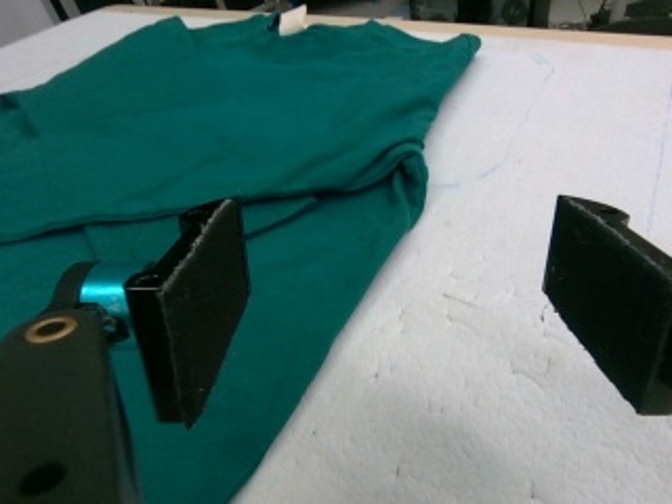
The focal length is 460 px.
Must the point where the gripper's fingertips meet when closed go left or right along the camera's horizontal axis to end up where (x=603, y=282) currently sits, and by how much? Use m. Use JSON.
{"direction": "right", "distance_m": 0.039}

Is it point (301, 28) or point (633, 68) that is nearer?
point (633, 68)

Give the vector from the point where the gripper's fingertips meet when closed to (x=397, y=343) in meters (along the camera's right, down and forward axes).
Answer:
(0.008, 0.027, 0.056)

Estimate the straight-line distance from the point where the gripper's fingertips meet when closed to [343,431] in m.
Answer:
0.064

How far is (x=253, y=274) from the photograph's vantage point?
0.663ft

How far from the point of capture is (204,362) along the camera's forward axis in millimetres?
89

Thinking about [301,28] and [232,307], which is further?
[301,28]

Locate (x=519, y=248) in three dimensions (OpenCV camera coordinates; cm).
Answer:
(7.9, -0.1, 19.1)

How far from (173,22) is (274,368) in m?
0.407

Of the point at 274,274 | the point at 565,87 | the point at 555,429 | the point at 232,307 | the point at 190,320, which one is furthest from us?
the point at 565,87

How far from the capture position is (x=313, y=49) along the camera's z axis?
37.1 cm

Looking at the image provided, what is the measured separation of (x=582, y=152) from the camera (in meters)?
0.233

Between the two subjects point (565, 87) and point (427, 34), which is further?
point (427, 34)

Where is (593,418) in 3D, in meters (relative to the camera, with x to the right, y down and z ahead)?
(0.079, 0.052, 0.136)

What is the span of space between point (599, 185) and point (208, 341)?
200mm

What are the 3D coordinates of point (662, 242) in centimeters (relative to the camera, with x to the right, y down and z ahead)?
(13.5, -0.4, 18.1)

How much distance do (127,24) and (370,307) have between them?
1.749 feet

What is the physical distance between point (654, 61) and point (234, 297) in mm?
330

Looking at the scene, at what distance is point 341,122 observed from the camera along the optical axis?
0.921 feet

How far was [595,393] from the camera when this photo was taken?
141 mm

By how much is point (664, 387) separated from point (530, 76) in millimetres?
276

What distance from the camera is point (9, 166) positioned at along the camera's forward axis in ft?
0.976

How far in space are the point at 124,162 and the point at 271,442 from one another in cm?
20.6

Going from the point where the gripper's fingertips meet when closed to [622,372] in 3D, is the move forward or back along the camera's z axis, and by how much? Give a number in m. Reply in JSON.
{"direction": "back", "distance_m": 0.027}

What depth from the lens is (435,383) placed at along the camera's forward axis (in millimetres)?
154

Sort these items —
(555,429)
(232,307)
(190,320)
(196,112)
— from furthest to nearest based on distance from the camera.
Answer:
(196,112) > (555,429) > (232,307) > (190,320)

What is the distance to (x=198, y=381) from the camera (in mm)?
86
